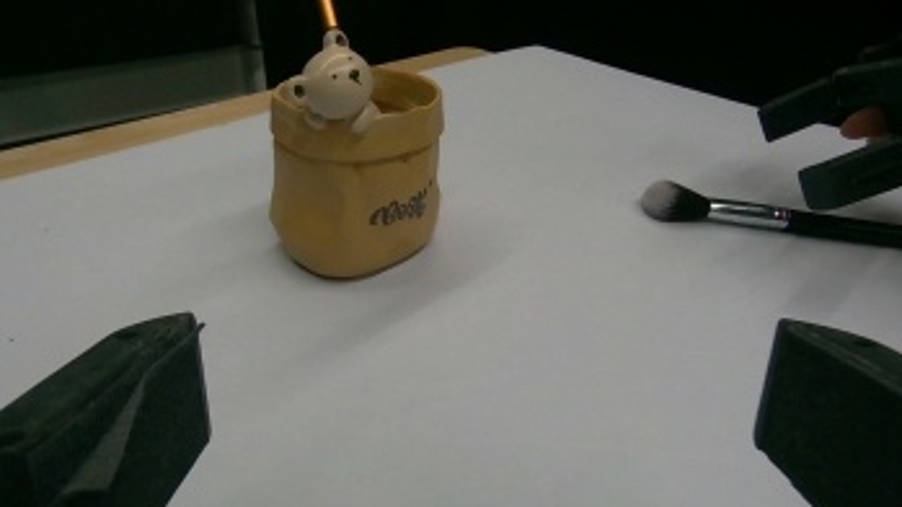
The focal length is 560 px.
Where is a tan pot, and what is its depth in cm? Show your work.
Position in the image: (352, 215)
Opposite edges: (276, 170), (436, 173)
Span in the image = sqrt((436 - 276)**2 + (173 - 170)**2) = 160 px
Actual span ~ 7.4 cm
Distance = focal length * actual span / span in the image = 560 * 7.4 / 160 = 25.9 cm
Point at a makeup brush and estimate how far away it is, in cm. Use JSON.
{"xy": [673, 203], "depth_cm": 32.4}
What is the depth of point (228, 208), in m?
0.321
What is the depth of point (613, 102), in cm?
50.1
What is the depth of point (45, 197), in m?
0.319
